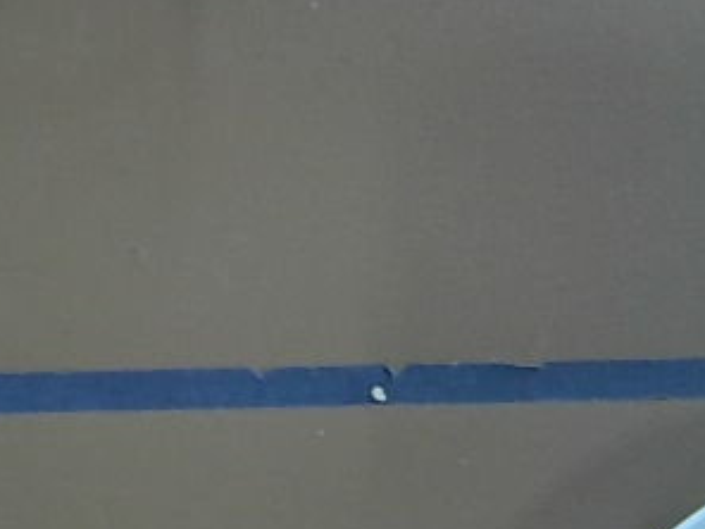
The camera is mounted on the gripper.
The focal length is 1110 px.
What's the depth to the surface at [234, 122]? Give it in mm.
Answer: 271
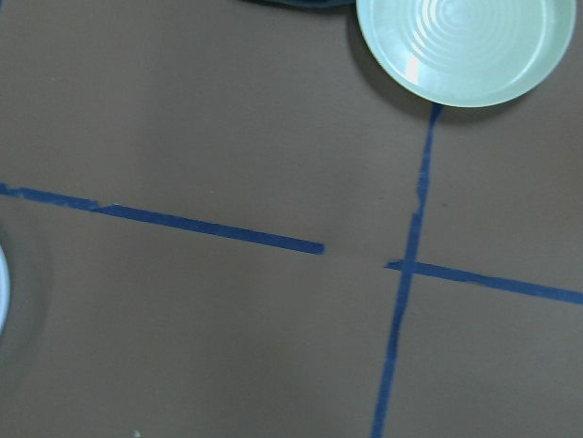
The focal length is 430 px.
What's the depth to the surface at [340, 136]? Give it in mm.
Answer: 372
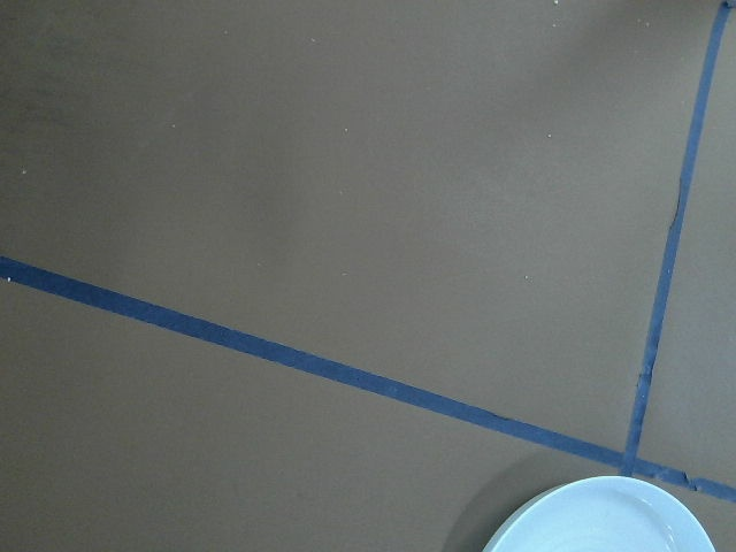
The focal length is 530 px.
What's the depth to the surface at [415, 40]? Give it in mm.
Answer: 324
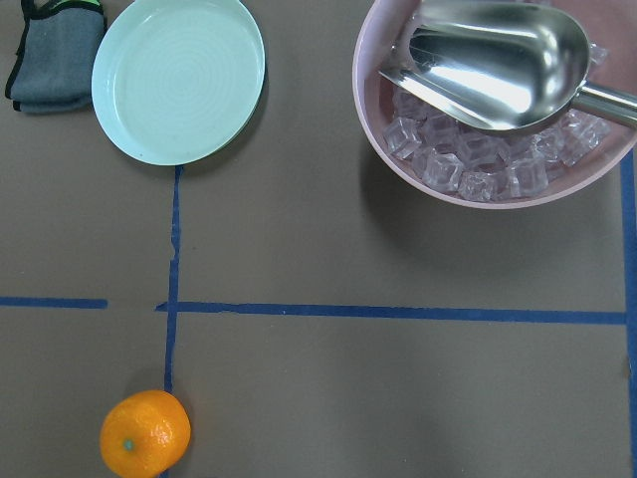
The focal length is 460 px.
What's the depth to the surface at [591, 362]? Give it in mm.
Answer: 373
